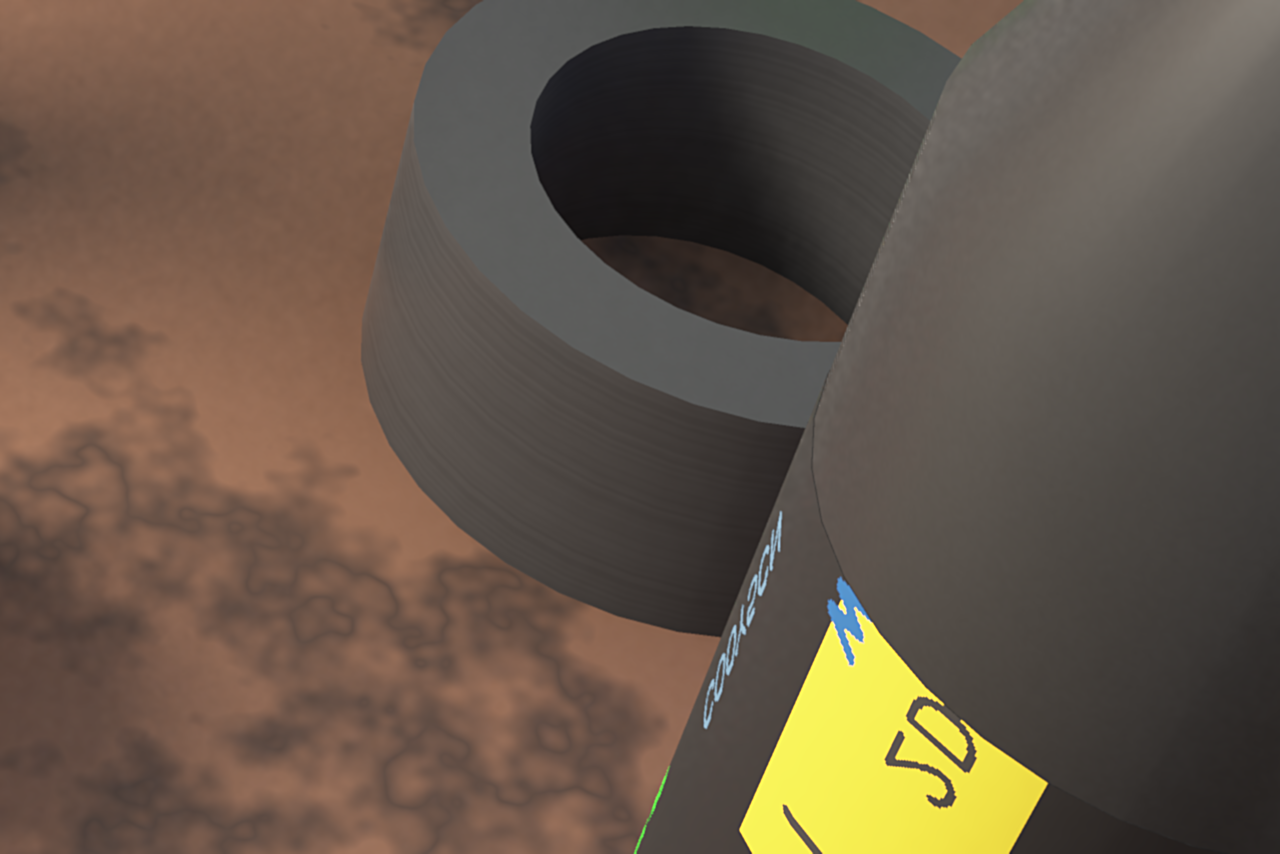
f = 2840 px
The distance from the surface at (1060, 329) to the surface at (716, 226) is 29.4 cm.
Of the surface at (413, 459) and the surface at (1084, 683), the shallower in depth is the surface at (1084, 683).
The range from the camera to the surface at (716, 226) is 51.2 cm.
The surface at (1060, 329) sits 22.0 cm from the camera.
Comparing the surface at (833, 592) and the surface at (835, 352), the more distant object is the surface at (835, 352).
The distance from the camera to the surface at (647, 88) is 48.6 cm.
